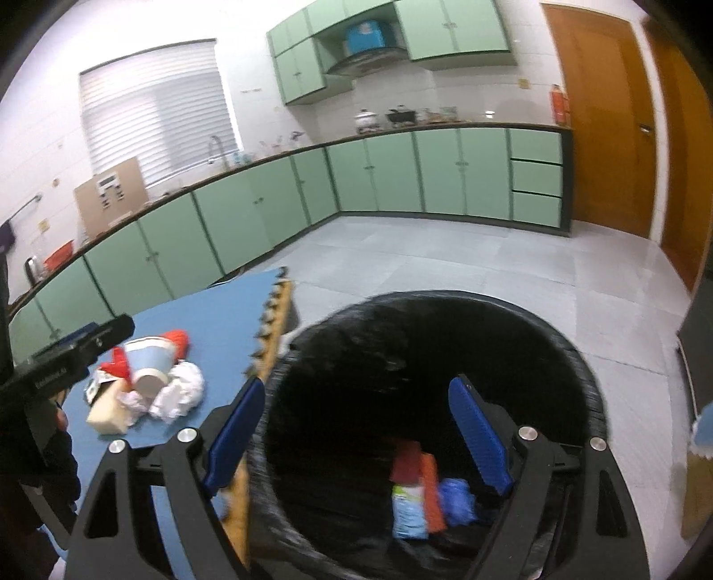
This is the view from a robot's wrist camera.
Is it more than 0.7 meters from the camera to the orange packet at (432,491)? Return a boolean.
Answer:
false
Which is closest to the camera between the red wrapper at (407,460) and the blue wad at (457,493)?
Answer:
the blue wad
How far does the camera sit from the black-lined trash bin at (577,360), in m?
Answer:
roughly 0.205 meters
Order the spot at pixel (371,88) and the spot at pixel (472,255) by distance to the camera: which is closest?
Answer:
the spot at pixel (472,255)
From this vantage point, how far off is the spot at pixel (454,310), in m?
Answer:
roughly 0.330 meters
